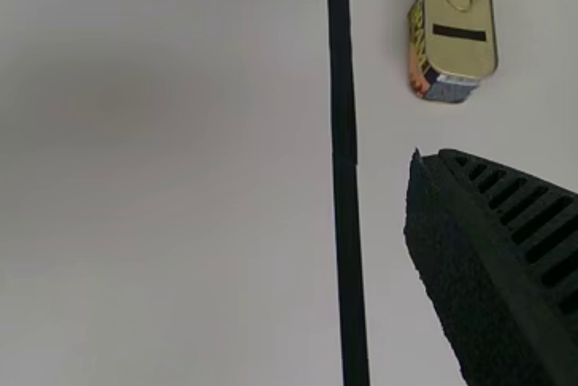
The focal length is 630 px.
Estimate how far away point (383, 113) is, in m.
0.496
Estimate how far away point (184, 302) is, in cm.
42.1
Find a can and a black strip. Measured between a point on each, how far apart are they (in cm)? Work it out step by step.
Can: at (451, 26), depth ≈ 48.2 cm
Black strip: at (342, 75), depth ≈ 50.8 cm
Offset in the image plane ≈ 8.8 cm
Depth offset = 50.8 - 48.2 = 2.6 cm
Distance = sqrt(offset in the image plane^2 + depth offset^2) = sqrt(8.8^2 + 2.6^2) = 9.2 cm
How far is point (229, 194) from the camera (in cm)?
45.7
